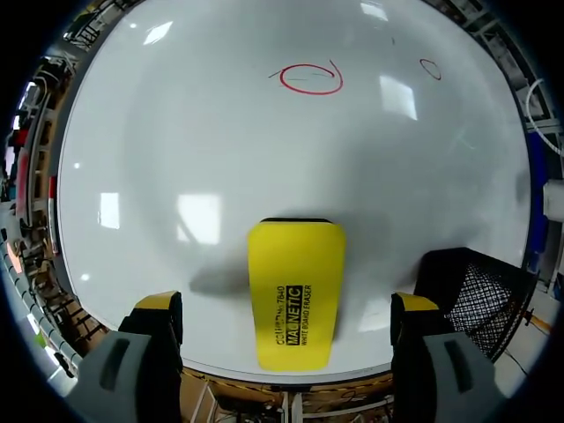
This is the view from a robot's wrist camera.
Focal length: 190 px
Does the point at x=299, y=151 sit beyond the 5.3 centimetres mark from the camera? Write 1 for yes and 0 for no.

1

